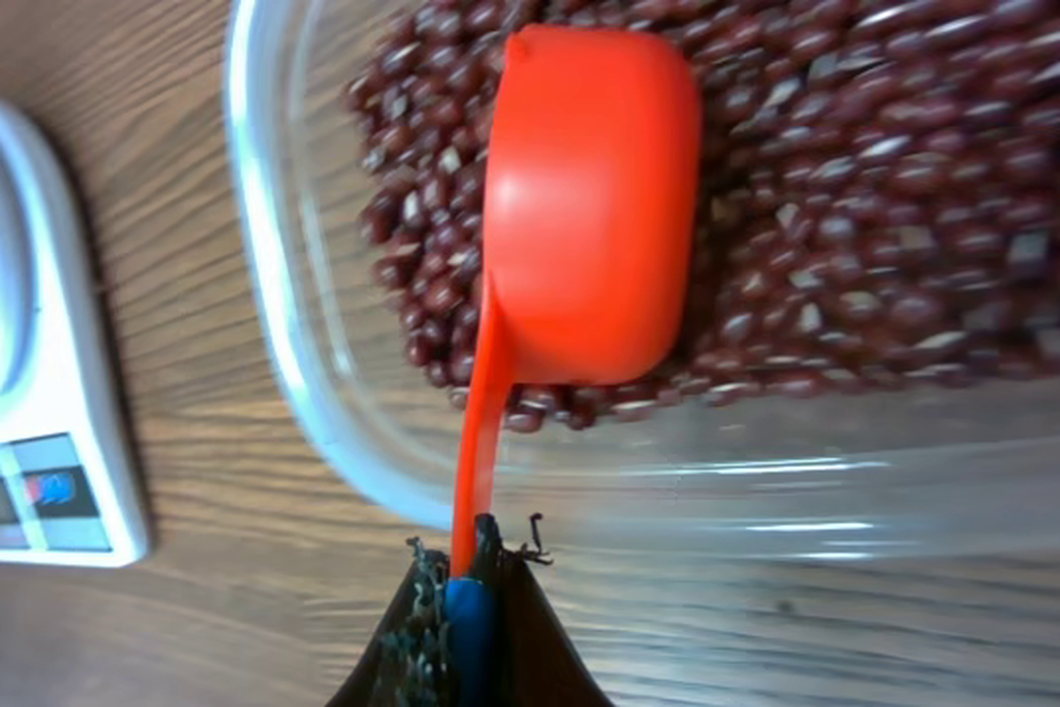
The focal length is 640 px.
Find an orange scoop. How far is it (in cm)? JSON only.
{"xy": [597, 111], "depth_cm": 9.9}
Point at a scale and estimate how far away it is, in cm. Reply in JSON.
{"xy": [26, 427], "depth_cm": 28.3}
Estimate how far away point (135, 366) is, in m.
0.274
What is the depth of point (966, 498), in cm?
13.1
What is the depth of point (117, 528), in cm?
26.7
